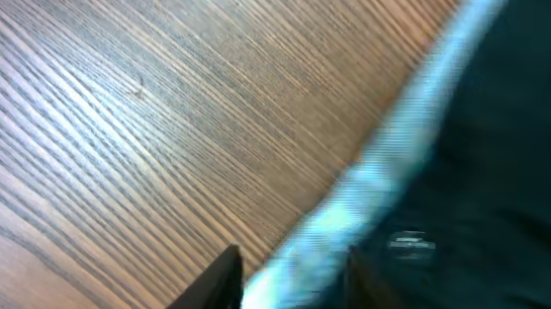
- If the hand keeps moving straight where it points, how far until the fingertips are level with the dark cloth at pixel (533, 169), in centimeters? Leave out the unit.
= 6.7
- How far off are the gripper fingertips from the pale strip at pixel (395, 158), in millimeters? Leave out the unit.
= 88
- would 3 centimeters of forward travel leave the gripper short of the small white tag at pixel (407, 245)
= yes
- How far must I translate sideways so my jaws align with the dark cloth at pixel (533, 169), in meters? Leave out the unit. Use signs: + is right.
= +0.118
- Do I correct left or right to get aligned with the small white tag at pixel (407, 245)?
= right
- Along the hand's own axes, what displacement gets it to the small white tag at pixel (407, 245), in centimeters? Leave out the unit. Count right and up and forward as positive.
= (+6.1, -5.2, +6.3)
